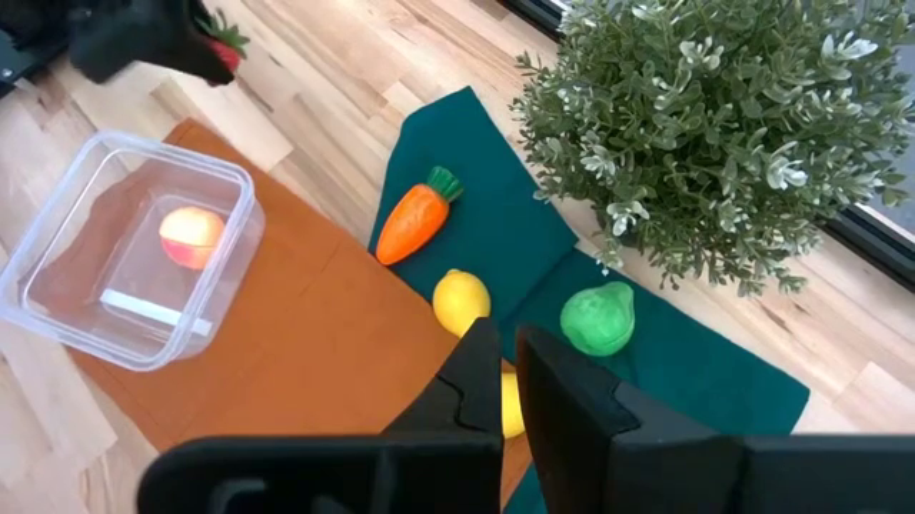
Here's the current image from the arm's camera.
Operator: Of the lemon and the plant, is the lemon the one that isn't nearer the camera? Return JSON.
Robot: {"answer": "yes"}
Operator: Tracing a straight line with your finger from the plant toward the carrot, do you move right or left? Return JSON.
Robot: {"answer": "left"}
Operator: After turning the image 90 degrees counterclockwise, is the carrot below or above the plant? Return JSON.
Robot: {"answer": "below"}
